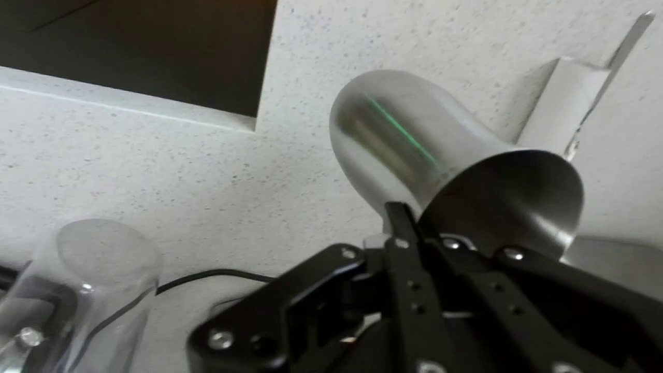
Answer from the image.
Point to the silver vessel.
Answer:
(394, 125)
Estimate, in the real 3D scene, the distance from the spot at pixel (411, 266) to the spot at pixel (19, 186). In cm, please.
Answer:
41.3 cm.
The spot at pixel (453, 261) vs the spot at pixel (305, 123): is the first one farther from the camera?
Answer:
No.
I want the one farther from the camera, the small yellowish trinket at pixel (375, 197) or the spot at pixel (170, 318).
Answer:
I can't find the small yellowish trinket in this picture.
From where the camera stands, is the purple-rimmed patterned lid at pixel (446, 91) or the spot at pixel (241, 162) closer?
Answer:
The camera can't see the purple-rimmed patterned lid from here.
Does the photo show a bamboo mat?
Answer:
No.
